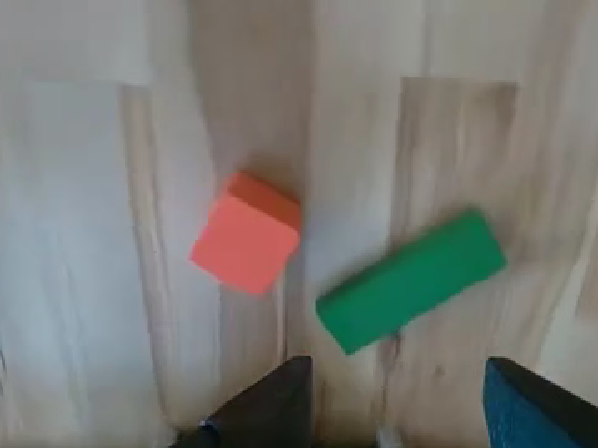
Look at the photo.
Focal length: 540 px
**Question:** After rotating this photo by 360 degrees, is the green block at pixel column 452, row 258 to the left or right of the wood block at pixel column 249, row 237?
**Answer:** right

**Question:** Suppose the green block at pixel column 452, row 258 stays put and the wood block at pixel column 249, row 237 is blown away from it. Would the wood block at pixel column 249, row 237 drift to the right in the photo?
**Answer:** no

